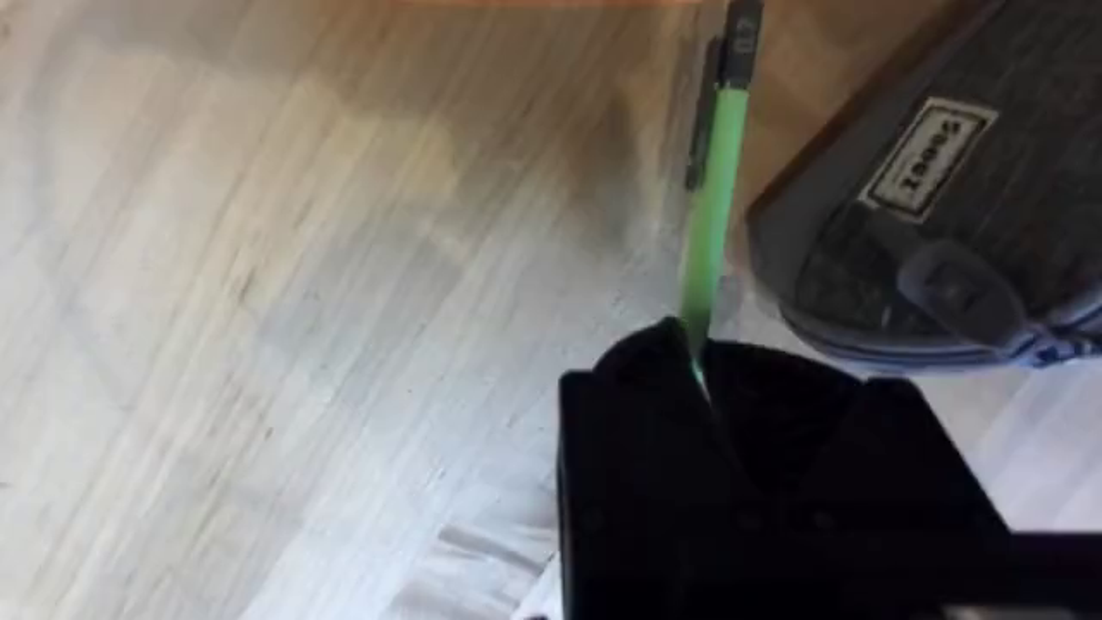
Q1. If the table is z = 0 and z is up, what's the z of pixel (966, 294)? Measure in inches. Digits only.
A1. 3.1

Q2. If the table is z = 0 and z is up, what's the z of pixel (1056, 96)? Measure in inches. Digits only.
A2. 2.5

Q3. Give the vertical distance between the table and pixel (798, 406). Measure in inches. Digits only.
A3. 3.8

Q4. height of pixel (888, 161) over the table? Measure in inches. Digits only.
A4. 1.3

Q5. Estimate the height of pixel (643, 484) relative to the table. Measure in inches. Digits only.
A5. 4.7

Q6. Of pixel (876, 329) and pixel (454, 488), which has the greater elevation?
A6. pixel (876, 329)

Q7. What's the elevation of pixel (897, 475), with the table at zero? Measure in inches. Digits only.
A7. 4.9

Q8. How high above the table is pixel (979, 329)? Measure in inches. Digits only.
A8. 3.4

